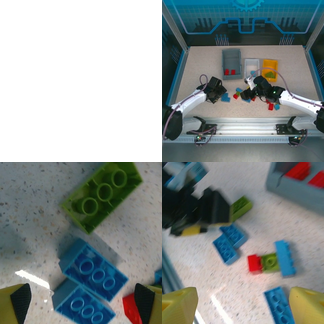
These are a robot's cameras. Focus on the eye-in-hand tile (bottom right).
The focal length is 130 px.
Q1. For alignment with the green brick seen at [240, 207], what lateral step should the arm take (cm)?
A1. left 0.3

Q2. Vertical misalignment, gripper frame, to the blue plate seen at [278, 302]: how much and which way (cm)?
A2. down 10.3

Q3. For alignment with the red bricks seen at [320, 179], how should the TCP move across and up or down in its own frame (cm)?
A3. right 16.2, up 7.4

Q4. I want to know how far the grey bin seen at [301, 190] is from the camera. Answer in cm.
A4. 24.0

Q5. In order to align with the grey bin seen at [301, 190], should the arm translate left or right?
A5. right

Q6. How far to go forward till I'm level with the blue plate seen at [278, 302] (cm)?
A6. 7.9

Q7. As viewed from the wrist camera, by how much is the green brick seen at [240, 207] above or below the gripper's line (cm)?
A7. up 1.0

